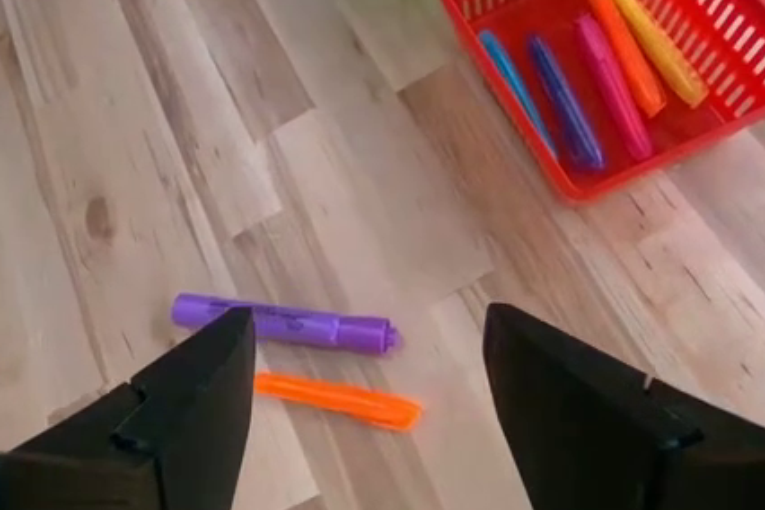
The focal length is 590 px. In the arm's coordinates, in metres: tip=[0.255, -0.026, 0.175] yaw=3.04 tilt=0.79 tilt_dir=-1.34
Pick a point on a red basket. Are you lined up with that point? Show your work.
Red basket: pixel (634, 38)
Where the gripper would land if lowered straight down: (467, 405)
Gap right in the picture ≈ 0.102 m
Gap up in the picture ≈ 0.180 m
Picture right, in the arm's axes = (cos(yaw), sin(yaw)) = (cos(3.04), sin(3.04)) = (-0.995, 0.101)
Picture up, in the arm's axes = (-sin(yaw), cos(yaw)) = (-0.101, -0.995)
Move = gap right · picture right + gap up · picture up = 0.102 · (-0.995, 0.101) + 0.180 · (-0.101, -0.995) = (-0.120, -0.169) m
New position = tip + move = (0.255, -0.026) + (-0.120, -0.169) = (0.135, -0.195) m
Length of the move = √((-0.120)² + (-0.169)²) = 0.207 m
Lined up (within 0.02 m)? 0.207 ≥ 0.02, so no
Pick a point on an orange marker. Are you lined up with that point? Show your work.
Orange marker: pixel (338, 399)
Where the gripper would land if lowered straight down: (467, 405)
Gap right in the picture ≈ -0.061 m
Gap up in the picture ≈ 0.003 m
Picture right, in the arm's axes = (cos(yaw), sin(yaw)) = (cos(3.04), sin(3.04)) = (-0.995, 0.101)
Picture up, in the arm's axes = (-sin(yaw), cos(yaw)) = (-0.101, -0.995)
Move = gap right · picture right + gap up · picture up = -0.061 · (-0.995, 0.101) + 0.003 · (-0.101, -0.995) = (0.060, -0.009) m
New position = tip + move = (0.255, -0.026) + (0.060, -0.009) = (0.315, -0.035) m
Length of the move = √(0.060² + (-0.009)²) = 0.061 m
Lined up (within 0.02 m)? 0.061 ≥ 0.02, so no
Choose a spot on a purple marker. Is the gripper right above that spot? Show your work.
Purple marker: pixel (284, 322)
Where the gripper would land if lowered straight down: (467, 405)
Gap right in the picture ≈ -0.088 m
Gap up in the picture ≈ 0.041 m
Picture right, in the arm's axes = (cos(yaw), sin(yaw)) = (cos(3.04), sin(3.04)) = (-0.995, 0.101)
Picture up, in the arm's axes = (-sin(yaw), cos(yaw)) = (-0.101, -0.995)
Move = gap right · picture right + gap up · picture up = -0.088 · (-0.995, 0.101) + 0.041 · (-0.101, -0.995) = (0.083, -0.050) m
New position = tip + move = (0.255, -0.026) + (0.083, -0.050) = (0.338, -0.076) m
Length of the move = √(0.083² + (-0.050)²) = 0.097 m
Lined up (within 0.02 m)? 0.097 ≥ 0.02, so no
